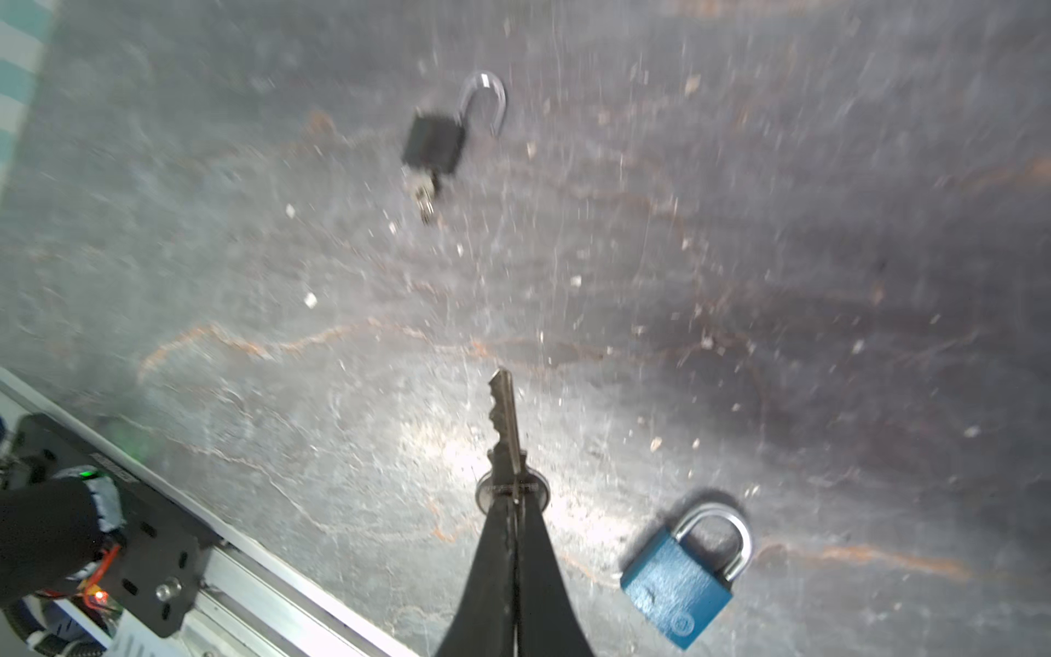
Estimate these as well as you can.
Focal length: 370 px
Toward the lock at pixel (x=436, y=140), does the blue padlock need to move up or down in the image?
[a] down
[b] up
[b] up
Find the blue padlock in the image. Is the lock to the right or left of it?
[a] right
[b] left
[b] left
